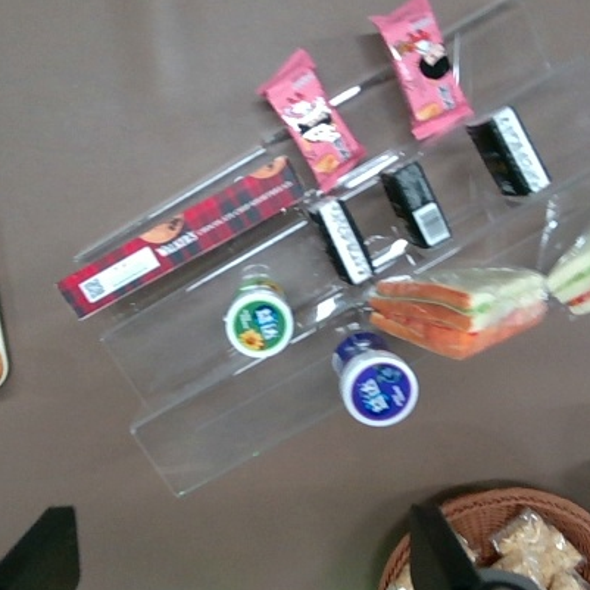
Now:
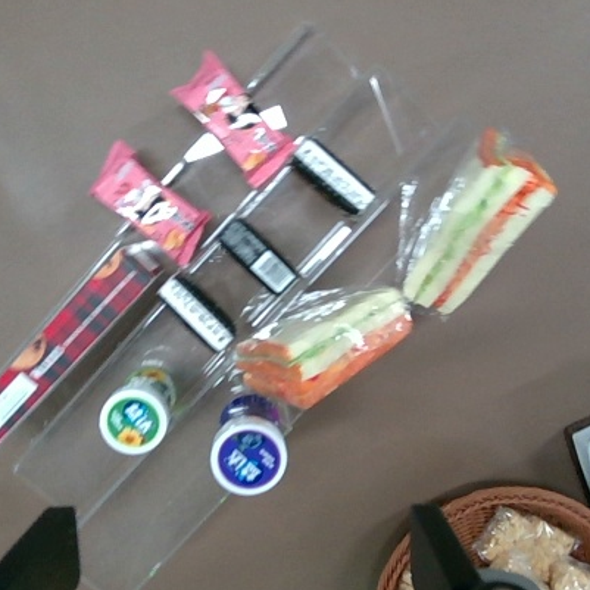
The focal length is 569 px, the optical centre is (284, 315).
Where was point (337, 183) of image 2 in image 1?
[520, 158]
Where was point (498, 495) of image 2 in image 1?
[533, 496]
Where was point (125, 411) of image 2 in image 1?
[256, 313]
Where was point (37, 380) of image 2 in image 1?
[161, 258]
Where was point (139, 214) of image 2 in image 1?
[301, 128]
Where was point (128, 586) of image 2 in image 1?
[155, 482]
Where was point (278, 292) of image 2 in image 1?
[429, 245]
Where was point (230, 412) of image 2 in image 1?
[355, 344]
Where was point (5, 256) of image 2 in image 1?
[142, 128]
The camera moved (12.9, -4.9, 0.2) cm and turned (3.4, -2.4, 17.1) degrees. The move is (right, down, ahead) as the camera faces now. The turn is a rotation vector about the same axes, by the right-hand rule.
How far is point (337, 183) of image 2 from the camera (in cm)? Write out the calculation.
Match in image 1: (520, 158)
Lens distortion: small
Corrected for the turn = (520, 158) rotated by (-3.4, 2.4, -17.1) degrees = (492, 126)
Parallax in x = 492 - 337 = 155 px
Pixels from centre = 492 - 284 = 208 px
Depth = (focal length * move right - pixels from centre * move ahead) / parallax = (569 * 12.9 - 208 * 0.2) / 155 = (7340.1 - 41.6) / 155 = 7298.5 / 155 = 47.1 cm
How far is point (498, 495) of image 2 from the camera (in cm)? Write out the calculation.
Match in image 1: (533, 496)
Lens distortion: small
Corrected for the turn = (533, 496) rotated by (-3.4, 2.4, -17.1) degrees = (616, 449)
Parallax in x = 616 - 498 = 118 px
Pixels from centre = 616 - 284 = 332 px
Depth = (focal length * move right - pixels from centre * move ahead) / parallax = (569 * 12.9 - 332 * 0.2) / 118 = (7340.1 - 66.4) / 118 = 7273.7 / 118 = 61.6 cm
